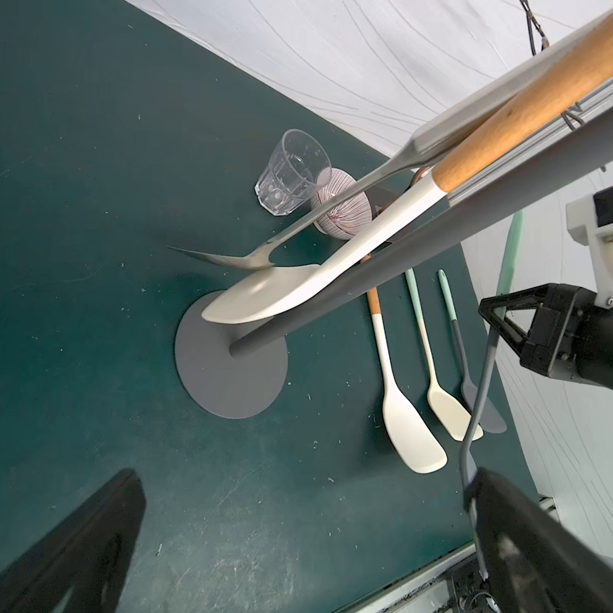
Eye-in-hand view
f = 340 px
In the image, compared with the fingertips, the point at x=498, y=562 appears lower.
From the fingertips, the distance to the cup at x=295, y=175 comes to 39.8 centimeters.
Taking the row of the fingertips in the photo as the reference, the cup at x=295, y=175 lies above it.
